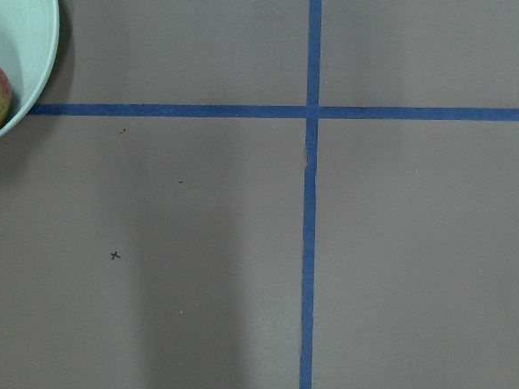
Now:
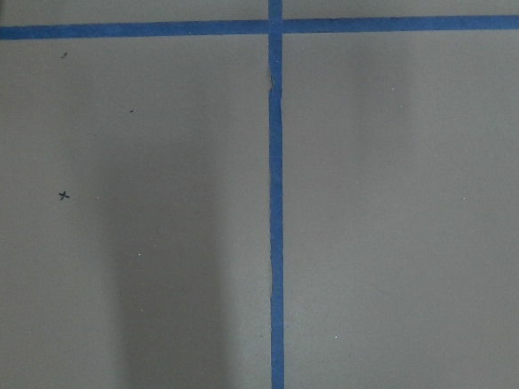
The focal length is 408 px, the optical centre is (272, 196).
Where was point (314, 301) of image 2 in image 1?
[340, 360]
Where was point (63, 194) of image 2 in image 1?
[115, 254]
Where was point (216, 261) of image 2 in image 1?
[251, 320]
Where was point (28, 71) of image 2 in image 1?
[90, 143]
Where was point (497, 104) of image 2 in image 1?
[510, 186]
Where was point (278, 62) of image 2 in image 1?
[314, 143]
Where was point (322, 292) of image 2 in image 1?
[348, 352]
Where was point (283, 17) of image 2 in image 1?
[320, 104]
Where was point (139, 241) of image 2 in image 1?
[181, 299]
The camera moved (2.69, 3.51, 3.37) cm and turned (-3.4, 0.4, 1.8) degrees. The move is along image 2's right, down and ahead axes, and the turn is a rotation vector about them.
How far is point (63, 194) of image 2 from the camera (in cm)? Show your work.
Same point in image 1: (115, 254)
Lens distortion: small
With the camera's turn undone = (115, 254) rotated by (3.4, -0.4, -1.8) degrees = (114, 235)
Parallax in x = 114 - 63 = 51 px
Pixels from centre = 114 - 272 = -158 px
Depth = (focal length · move right - pixels from centre · move ahead) / parallax = (408 · 2.69 - (-158) · 3.37) / 51 = (1097.52 - (-532.46)) / 51 = 1629.98 / 51 = 32.0 cm
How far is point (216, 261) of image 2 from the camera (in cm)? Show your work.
Same point in image 1: (251, 320)
Lens distortion: small
With the camera's turn undone = (251, 320) rotated by (3.4, -0.4, -1.8) degrees = (252, 295)
Parallax in x = 252 - 216 = 36 px
Pixels from centre = 252 - 272 = -20 px
Depth = (focal length · move right - pixels from centre · move ahead) / parallax = (408 · 2.69 - (-20) · 3.37) / 36 = (1097.52 - (-67.4)) / 36 = 1164.92 / 36 = 32.4 cm
